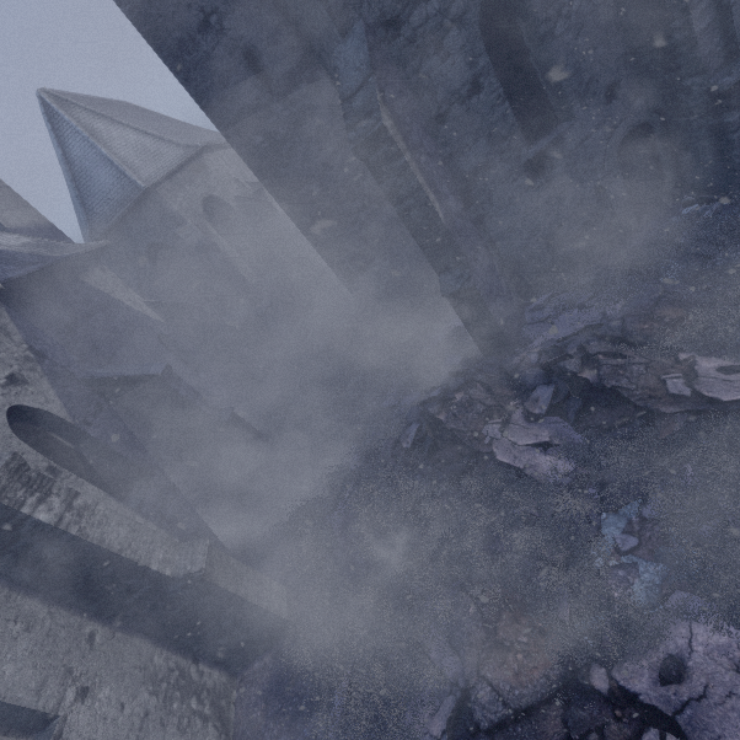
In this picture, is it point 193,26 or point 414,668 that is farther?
point 193,26

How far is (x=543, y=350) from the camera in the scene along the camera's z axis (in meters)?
6.90

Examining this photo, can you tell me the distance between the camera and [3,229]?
15.1m

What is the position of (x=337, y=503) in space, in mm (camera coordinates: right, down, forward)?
(-643, 2631, 7830)

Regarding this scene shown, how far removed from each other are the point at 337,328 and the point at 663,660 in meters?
12.9

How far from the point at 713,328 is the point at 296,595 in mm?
7889

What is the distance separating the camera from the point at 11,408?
681 centimetres

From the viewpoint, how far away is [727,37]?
602 cm

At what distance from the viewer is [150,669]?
5.81 m

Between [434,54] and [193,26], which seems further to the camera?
[193,26]

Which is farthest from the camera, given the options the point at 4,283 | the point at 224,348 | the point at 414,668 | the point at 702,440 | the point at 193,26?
the point at 224,348

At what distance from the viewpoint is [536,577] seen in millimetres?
4843

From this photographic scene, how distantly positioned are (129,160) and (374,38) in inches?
450

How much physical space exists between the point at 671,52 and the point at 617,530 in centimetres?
760

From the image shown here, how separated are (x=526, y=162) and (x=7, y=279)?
10.9 metres

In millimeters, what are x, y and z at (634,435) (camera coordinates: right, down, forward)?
(3373, 833, 5025)

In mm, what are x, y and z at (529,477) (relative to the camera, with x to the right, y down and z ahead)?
(2283, 1538, 5671)

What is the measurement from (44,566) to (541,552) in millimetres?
6352

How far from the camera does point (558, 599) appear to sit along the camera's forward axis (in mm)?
4575

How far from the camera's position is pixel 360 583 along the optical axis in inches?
261

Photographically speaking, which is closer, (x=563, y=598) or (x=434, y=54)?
(x=563, y=598)

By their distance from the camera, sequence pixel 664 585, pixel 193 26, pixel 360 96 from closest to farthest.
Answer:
pixel 664 585 → pixel 360 96 → pixel 193 26

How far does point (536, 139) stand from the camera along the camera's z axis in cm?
756
